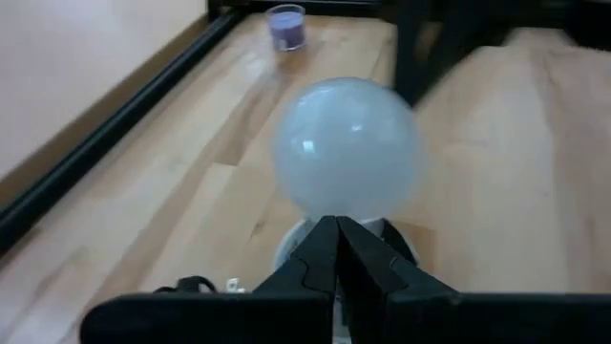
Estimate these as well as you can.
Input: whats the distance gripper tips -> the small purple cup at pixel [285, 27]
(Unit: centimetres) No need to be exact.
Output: 37 cm.
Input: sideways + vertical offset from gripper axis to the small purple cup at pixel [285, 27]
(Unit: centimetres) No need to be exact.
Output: 4 cm left, 10 cm up.
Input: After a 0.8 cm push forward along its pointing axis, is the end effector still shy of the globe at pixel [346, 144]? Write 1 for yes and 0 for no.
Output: 1
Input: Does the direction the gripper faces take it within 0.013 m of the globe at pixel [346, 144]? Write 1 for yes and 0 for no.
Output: 0
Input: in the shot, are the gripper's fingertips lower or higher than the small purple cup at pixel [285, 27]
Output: Lower.
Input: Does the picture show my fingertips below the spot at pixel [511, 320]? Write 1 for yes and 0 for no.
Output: 0.
